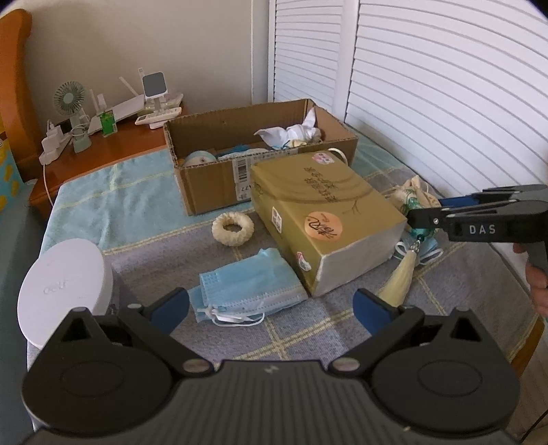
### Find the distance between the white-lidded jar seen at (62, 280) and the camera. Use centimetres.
14.1

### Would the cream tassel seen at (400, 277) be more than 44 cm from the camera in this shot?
no

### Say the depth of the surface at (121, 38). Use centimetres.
54.5

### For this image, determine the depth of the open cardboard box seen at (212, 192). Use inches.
10.5

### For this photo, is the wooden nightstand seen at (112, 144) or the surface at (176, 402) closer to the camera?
surface at (176, 402)

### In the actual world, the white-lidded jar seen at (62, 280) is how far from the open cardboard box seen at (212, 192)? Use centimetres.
17.6

